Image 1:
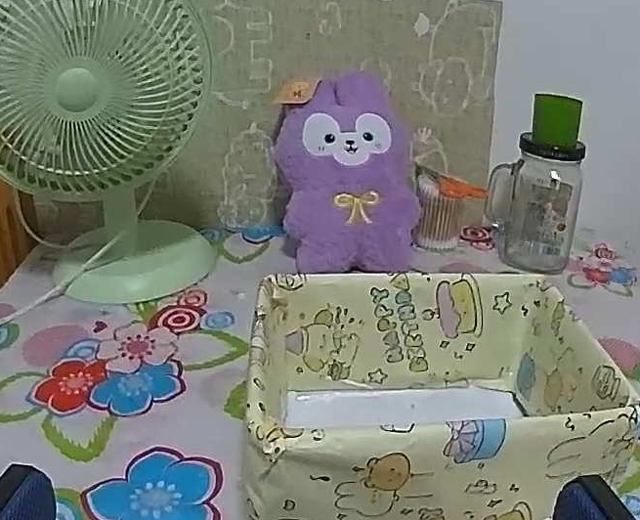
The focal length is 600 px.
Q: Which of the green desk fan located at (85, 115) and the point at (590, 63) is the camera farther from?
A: The point at (590, 63)
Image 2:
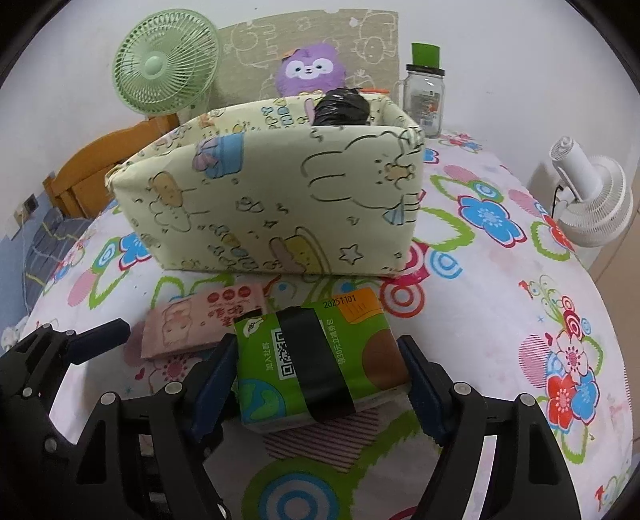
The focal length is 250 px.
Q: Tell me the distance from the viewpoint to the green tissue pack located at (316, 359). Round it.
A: ~10 cm
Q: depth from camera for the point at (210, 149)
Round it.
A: ~10 cm
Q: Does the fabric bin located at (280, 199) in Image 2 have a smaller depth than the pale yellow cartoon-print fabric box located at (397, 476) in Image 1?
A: Yes
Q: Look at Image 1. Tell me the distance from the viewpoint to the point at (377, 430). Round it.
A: ~25 cm
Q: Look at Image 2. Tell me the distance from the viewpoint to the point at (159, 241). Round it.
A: ~15 cm
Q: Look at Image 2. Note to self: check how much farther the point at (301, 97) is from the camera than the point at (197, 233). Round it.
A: ~6 cm
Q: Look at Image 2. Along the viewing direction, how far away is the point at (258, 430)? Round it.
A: ~9 cm
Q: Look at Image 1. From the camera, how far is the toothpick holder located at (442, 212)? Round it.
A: ~66 cm
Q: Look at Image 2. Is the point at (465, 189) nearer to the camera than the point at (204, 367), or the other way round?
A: The point at (204, 367)
